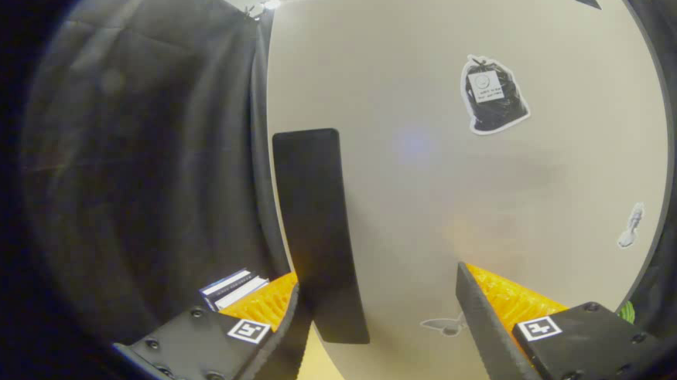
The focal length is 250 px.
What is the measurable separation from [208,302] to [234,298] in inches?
2.59

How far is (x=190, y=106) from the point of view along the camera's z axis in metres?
0.657

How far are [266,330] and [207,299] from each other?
1.512ft

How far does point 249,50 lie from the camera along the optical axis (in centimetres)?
81.2

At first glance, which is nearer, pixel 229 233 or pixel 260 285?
pixel 260 285

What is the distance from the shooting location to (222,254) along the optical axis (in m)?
0.759

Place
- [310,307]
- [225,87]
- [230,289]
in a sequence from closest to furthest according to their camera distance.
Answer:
[310,307] → [230,289] → [225,87]

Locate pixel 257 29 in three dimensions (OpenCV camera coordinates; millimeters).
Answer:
(-394, -736, 822)

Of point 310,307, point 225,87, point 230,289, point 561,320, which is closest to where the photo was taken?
point 561,320

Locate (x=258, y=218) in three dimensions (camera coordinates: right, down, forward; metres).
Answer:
(-0.293, 0.121, 0.881)

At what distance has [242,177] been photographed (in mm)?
841

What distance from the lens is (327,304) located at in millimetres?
122

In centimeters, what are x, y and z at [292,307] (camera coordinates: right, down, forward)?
(-2.5, 6.3, 10.7)

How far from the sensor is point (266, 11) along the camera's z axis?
0.818m

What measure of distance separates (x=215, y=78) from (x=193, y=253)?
2.104 feet

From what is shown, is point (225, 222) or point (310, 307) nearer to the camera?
point (310, 307)

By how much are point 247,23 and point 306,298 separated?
111.2 cm

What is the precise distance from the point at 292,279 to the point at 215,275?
2.502 ft

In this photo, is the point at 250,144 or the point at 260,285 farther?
the point at 250,144

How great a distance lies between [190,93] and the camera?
0.646m

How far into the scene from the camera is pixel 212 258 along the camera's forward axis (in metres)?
0.727

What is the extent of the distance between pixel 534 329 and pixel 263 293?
0.395 ft

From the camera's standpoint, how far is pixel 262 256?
88.4 cm
